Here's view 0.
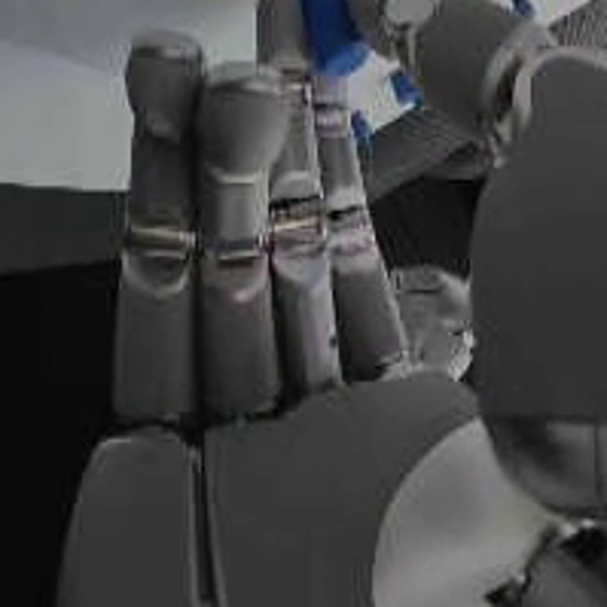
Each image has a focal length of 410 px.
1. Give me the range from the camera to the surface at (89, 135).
17.8 centimetres
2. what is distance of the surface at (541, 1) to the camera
19.9 centimetres
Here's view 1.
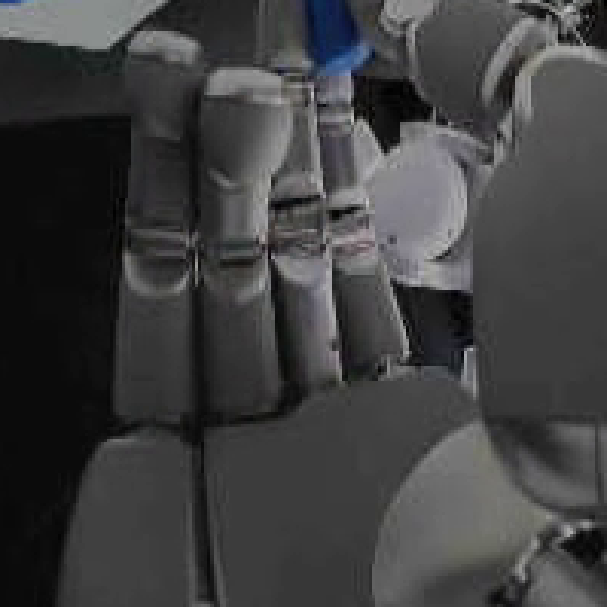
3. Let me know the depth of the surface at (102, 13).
24.7 centimetres
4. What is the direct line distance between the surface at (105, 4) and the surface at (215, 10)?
11.9 centimetres
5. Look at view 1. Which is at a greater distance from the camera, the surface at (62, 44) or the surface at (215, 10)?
the surface at (215, 10)
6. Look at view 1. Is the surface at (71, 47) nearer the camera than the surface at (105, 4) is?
no
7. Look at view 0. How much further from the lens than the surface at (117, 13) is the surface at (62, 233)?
16.3 centimetres
